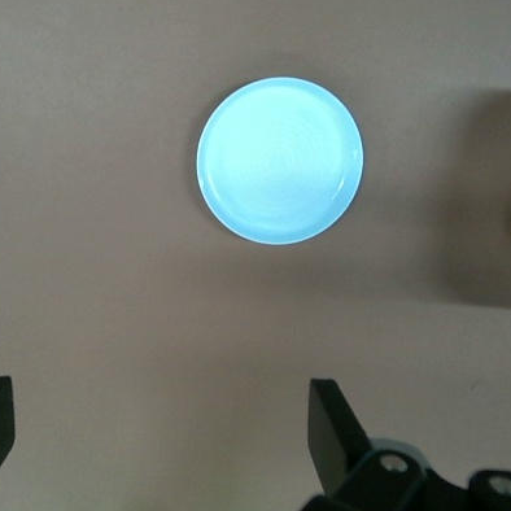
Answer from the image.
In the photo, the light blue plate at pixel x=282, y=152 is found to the right of the gripper.
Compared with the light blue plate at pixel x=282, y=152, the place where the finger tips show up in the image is lower.
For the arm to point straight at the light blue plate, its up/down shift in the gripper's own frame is 99 millimetres up.
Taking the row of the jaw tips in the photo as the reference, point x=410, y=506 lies below it.
